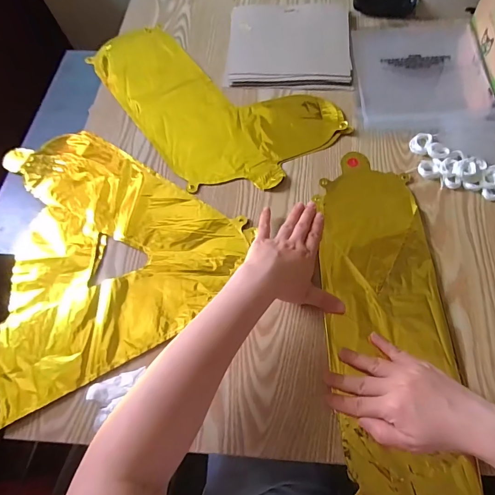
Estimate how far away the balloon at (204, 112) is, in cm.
53.5
